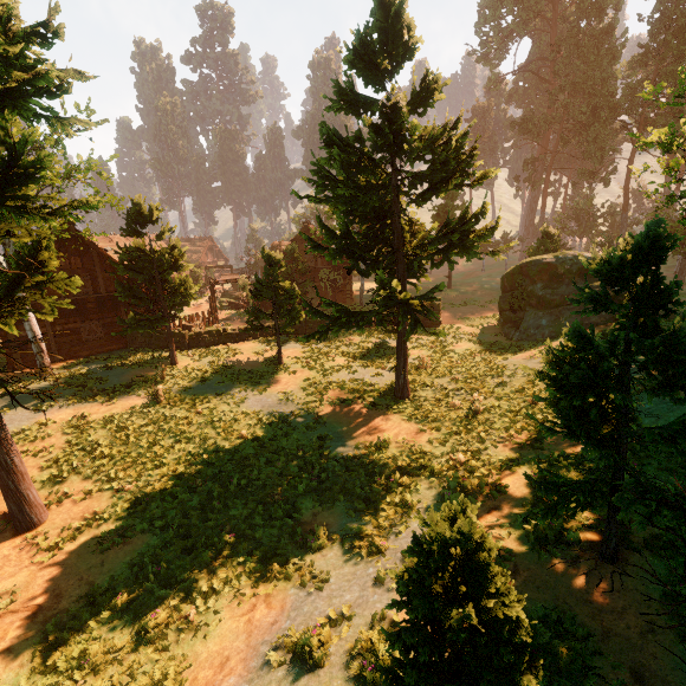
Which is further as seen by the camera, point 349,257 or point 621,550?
point 349,257

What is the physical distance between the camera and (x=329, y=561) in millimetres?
9304

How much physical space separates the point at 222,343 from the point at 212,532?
1577 centimetres

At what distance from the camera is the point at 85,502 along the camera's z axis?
11919 millimetres

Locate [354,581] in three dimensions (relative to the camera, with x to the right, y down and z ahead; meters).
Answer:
(0.25, 5.29, 8.37)

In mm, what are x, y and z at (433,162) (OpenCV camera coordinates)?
(3072, -6113, 12837)

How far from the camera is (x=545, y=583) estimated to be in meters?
7.15

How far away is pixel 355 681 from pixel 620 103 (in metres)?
55.3

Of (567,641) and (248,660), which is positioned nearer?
(567,641)

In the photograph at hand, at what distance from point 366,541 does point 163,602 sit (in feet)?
16.1

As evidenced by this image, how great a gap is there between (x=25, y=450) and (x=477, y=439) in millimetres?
16277

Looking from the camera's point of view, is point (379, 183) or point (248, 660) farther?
point (379, 183)

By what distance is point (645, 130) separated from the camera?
45.4 meters

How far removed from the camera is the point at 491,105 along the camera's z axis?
6357cm

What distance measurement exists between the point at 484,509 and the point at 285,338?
59.7ft

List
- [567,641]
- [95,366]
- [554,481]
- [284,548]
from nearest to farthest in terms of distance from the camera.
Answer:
[567,641] → [554,481] → [284,548] → [95,366]

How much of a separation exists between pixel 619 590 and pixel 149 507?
12.0 metres

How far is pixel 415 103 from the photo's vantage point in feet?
42.7

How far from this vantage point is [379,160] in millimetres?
13006

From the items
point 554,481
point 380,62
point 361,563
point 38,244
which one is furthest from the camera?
point 380,62

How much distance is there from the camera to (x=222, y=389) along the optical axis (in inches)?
715

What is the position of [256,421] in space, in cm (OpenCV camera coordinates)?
(-356, 323, 1555)

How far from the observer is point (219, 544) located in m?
10.2
